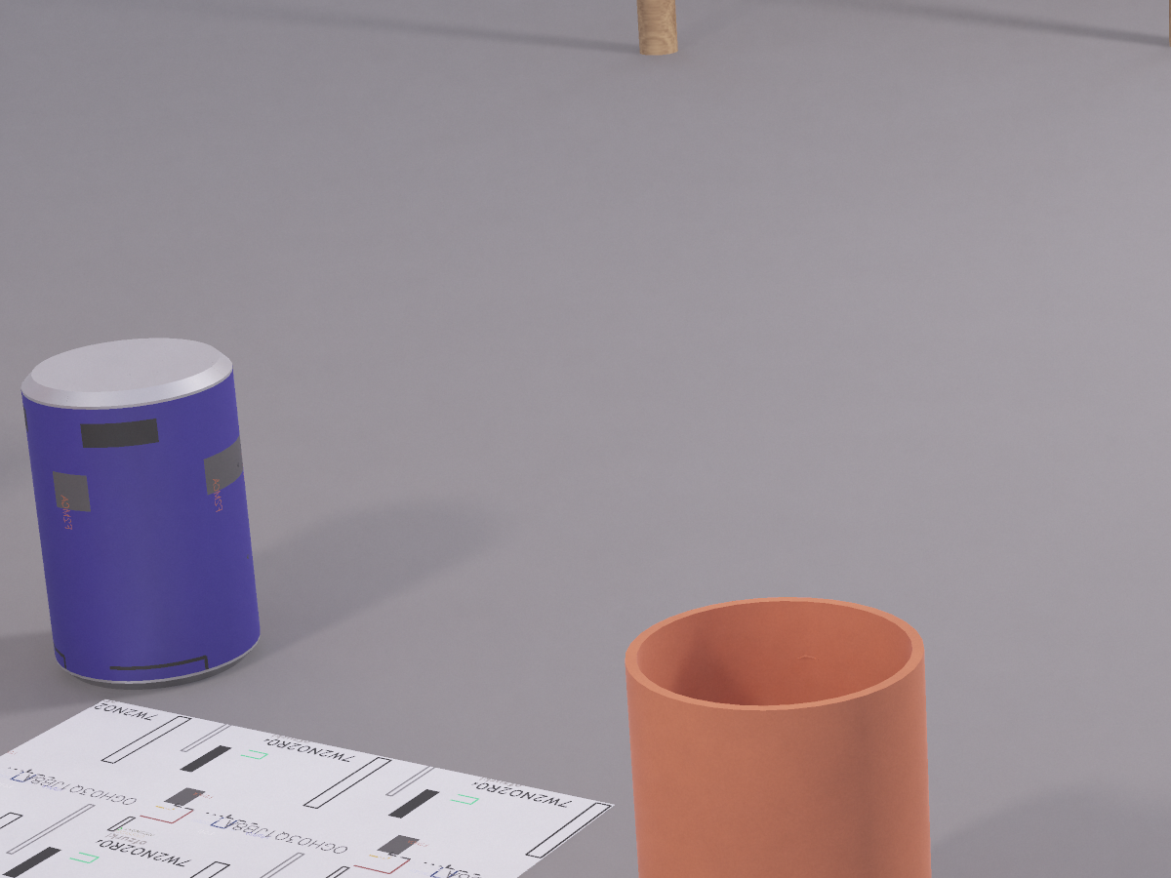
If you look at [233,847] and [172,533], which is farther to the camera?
[172,533]

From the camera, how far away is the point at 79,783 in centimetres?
96.7

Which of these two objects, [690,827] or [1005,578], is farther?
[1005,578]

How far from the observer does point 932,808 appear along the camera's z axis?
90.9 cm

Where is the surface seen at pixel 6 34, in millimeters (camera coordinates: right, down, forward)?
(-472, -330, 2410)

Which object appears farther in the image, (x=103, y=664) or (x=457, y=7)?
(x=457, y=7)

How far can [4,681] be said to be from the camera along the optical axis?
1.06 meters

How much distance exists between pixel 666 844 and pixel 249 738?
27.1 centimetres

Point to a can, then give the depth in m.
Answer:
(141, 512), 1.018 m

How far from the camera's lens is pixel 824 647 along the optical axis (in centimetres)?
80.1

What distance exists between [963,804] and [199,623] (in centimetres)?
28.6

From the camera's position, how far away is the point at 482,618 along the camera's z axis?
3.567 feet

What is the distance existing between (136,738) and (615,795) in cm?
17.5

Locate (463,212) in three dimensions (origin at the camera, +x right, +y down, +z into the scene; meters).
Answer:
(-0.071, -0.131, 1.707)

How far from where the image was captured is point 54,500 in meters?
1.03

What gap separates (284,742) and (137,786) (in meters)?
0.05

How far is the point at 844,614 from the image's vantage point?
0.80m

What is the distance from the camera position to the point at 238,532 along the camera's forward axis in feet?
3.43
